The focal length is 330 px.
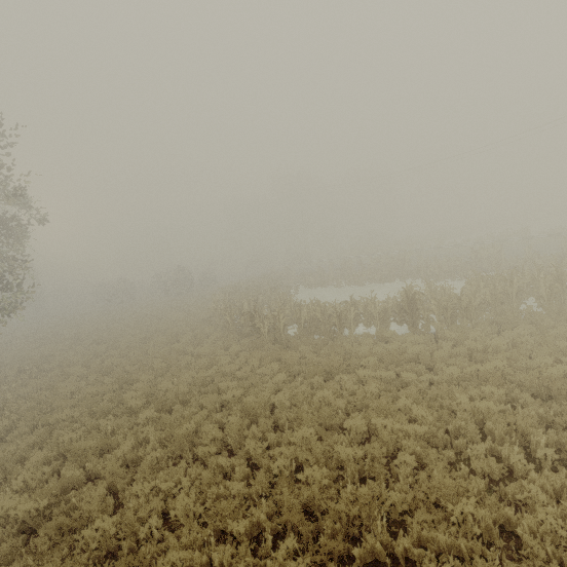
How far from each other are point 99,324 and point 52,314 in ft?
66.8

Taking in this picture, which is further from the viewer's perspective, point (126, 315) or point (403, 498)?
point (126, 315)

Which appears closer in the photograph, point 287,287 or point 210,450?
point 210,450

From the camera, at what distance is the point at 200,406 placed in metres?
10.7

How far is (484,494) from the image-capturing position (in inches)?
215

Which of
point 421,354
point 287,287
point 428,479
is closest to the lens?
point 428,479

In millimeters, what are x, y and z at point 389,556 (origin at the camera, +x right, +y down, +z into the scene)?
(1629, 4181, 4815)

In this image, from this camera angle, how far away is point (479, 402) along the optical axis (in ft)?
26.6

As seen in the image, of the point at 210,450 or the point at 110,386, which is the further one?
the point at 110,386

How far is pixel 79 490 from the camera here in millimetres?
7410

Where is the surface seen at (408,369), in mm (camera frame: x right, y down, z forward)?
(4001, 2767, 10360)

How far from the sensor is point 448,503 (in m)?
4.89

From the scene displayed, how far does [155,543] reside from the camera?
18.3ft

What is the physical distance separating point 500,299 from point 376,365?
7.30 meters

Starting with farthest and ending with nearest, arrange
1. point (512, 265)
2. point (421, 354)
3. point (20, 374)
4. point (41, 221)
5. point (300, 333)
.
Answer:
1. point (512, 265)
2. point (41, 221)
3. point (20, 374)
4. point (300, 333)
5. point (421, 354)

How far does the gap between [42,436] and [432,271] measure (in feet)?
79.5

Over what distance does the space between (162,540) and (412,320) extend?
39.2 feet

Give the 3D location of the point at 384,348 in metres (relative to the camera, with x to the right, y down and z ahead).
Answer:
(3.81, 2.48, 12.21)

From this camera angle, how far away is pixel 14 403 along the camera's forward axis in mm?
12872

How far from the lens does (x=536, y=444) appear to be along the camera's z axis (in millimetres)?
6233

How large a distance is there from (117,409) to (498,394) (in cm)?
1133

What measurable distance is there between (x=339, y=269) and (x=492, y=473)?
86.0 ft
